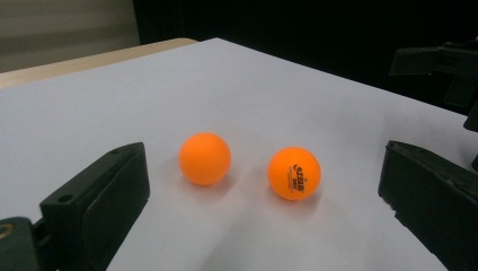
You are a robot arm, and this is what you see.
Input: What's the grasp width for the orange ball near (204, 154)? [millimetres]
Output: 37 mm
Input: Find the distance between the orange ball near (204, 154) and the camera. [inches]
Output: 6.9 in
